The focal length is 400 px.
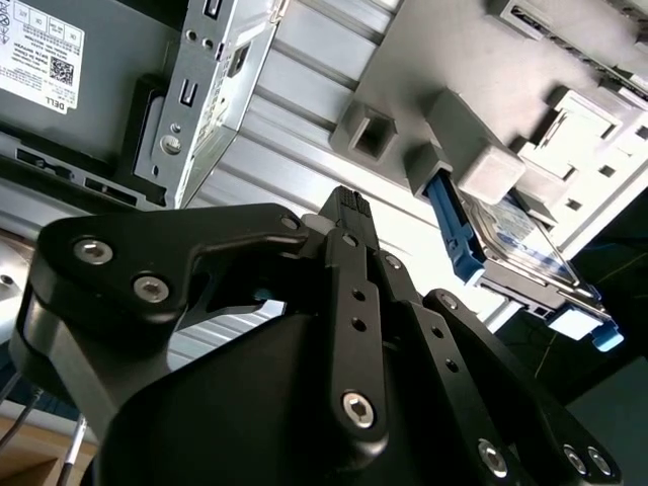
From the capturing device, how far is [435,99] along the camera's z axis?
0.331 m

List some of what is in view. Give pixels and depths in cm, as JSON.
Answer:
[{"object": "disk", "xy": [521, 248], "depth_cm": 26.7}]

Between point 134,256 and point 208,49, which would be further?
point 208,49

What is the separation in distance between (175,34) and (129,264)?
0.140 m

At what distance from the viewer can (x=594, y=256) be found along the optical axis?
1.355m

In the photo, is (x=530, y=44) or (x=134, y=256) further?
(x=530, y=44)

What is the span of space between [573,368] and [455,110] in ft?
5.875

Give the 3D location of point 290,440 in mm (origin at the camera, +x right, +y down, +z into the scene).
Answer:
(-5, 31, 62)

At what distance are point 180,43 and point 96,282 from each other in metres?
0.130

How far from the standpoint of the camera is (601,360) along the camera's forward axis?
64.28 inches

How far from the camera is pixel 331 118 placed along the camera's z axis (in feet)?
1.144

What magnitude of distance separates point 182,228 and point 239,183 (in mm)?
305

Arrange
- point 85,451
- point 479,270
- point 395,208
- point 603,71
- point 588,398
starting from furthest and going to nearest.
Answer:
point 588,398 > point 85,451 > point 395,208 > point 603,71 > point 479,270

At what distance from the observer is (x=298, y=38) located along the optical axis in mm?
315

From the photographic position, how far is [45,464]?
0.909 meters

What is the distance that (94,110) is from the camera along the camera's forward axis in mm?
193

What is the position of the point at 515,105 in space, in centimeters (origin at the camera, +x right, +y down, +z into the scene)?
(16.0, -11.2, 32.9)

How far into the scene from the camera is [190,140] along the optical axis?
18.4cm
